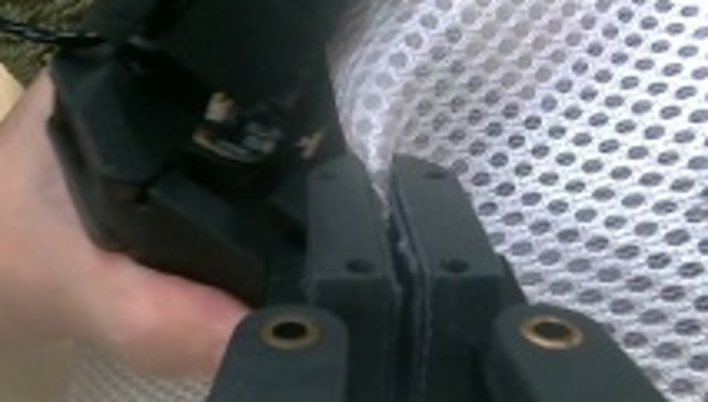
Q: Tell me how far into the scene the point at (134, 254) sits, measured from the camera.
A: I'd say 0.14 m.
Q: Which is nearest the camera out of the point at (1, 174) and the point at (254, 220)?
A: Looks like the point at (254, 220).
Q: Which is closer to the camera if you compare the point at (460, 340) and the point at (121, 194)?
A: The point at (460, 340) is the nearer one.
Q: I'd like the distance from the camera to the point at (616, 61).
A: The camera is 0.13 m from the point at (616, 61).
Q: Find the distance between the point at (669, 114) and the camera.
A: Roughly 0.12 m from the viewpoint.
